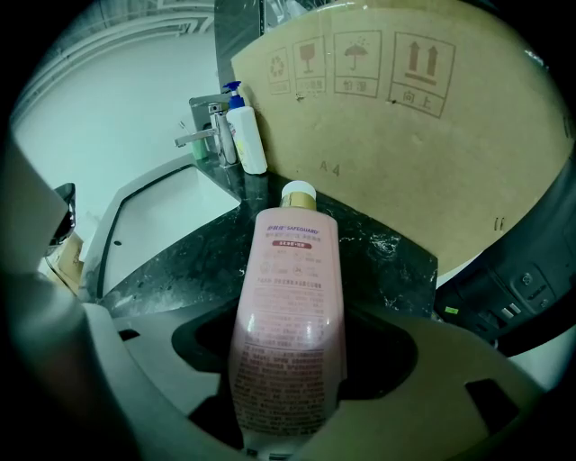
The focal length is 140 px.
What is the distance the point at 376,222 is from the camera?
18.1 centimetres

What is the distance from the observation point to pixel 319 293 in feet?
0.215

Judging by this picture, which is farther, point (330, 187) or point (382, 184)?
point (330, 187)

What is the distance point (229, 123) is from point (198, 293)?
30.4 cm

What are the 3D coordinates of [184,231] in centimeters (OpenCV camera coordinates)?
(-18.4, 0.1, 19.9)

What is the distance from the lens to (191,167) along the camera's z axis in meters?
0.439

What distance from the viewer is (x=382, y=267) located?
13.4 cm

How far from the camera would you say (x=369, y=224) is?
17.9 centimetres

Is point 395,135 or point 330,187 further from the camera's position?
point 330,187

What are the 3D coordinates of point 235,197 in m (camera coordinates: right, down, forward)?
(-0.107, -0.065, 0.249)

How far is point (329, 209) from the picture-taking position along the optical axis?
205 mm

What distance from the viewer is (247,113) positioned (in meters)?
0.199

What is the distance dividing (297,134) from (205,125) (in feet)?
6.690

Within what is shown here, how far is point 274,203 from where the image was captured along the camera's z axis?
219 mm

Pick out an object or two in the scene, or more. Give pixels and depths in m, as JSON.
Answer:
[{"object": "pink bottle", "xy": [290, 296], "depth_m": 0.062}, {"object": "white pump bottle", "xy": [246, 135], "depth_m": 0.228}, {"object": "cardboard sheet", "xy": [395, 135], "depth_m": 0.098}]

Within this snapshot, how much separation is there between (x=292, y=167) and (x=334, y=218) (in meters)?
0.134

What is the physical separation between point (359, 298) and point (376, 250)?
0.067 metres

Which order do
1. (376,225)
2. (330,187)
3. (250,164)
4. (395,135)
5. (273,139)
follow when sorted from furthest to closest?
(250,164)
(273,139)
(330,187)
(376,225)
(395,135)
